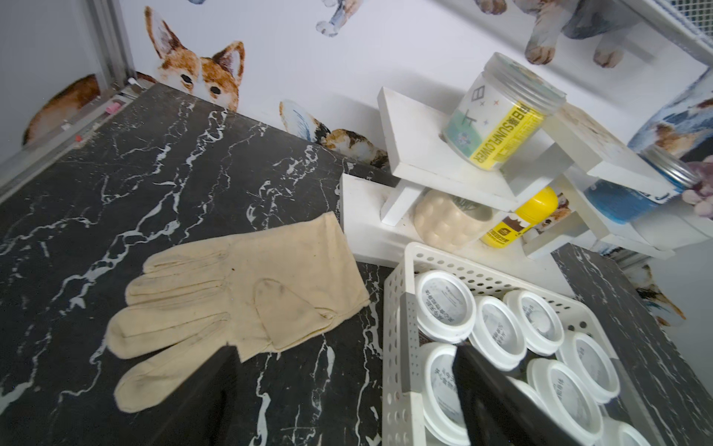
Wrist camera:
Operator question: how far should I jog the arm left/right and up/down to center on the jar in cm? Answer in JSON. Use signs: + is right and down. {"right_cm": 14.8, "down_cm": -6.1}
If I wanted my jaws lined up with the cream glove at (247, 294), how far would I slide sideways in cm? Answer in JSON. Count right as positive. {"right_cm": -10.4}
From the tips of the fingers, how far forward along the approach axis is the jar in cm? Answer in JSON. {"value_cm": 20.1}
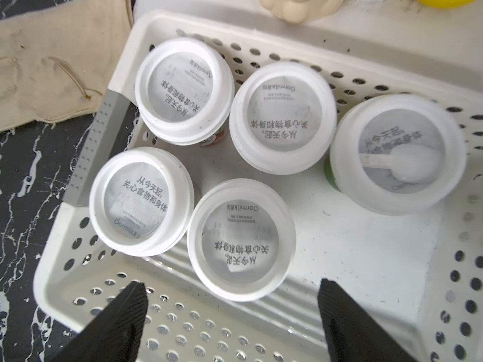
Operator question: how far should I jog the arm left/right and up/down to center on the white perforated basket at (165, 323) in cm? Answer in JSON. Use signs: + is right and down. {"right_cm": -5.2, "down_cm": 8.6}
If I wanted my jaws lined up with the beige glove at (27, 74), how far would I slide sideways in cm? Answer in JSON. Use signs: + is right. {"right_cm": -24.2}
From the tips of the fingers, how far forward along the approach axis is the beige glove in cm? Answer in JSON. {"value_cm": 21.2}
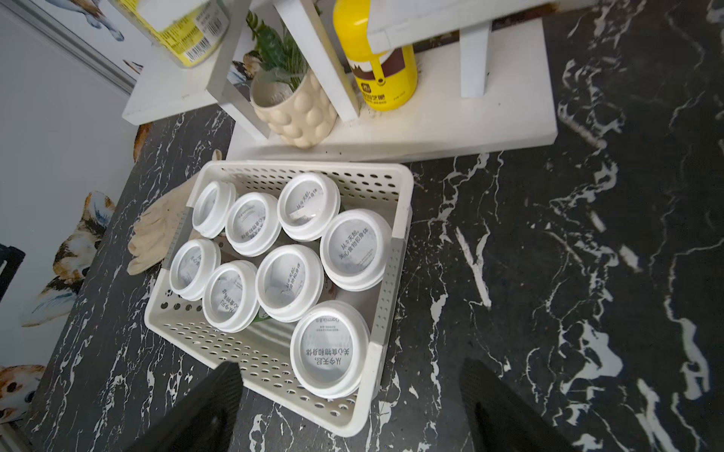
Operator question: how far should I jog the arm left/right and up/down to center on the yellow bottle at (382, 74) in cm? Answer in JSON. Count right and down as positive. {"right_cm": 3.1, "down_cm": -10.5}
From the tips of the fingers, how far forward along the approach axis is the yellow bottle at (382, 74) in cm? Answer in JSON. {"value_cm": 26.0}
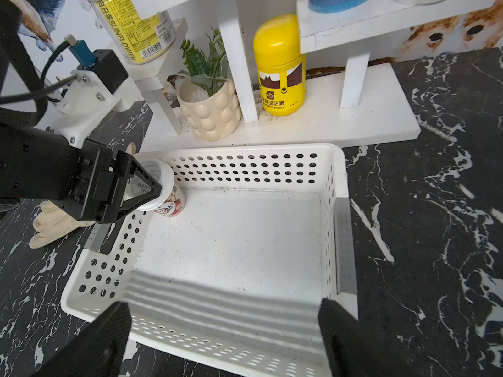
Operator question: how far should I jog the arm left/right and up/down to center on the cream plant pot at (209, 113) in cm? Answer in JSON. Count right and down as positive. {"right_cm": -2.8, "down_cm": -4.0}
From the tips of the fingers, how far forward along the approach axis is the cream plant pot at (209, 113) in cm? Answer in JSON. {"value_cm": 29.0}
